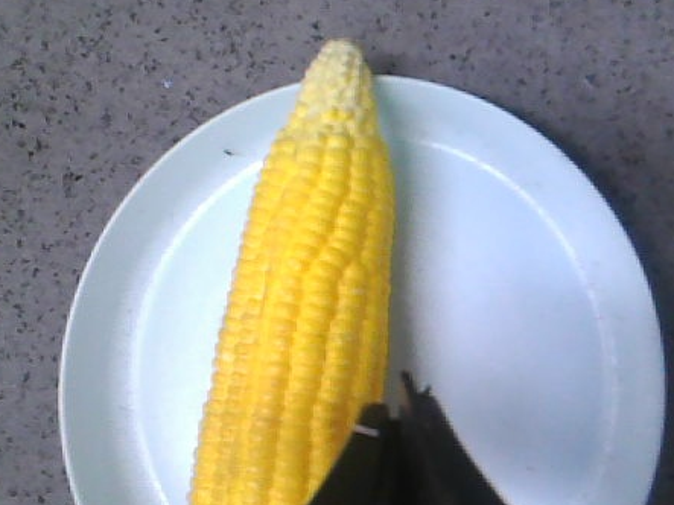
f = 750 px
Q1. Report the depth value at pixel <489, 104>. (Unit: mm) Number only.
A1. 217

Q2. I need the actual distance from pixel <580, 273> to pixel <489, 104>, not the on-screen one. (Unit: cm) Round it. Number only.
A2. 6

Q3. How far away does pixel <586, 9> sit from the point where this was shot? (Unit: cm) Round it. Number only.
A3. 23

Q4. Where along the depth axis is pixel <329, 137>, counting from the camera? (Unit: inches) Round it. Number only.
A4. 8

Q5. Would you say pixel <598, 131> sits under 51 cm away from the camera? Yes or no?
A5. Yes

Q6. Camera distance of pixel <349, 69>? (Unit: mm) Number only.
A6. 217

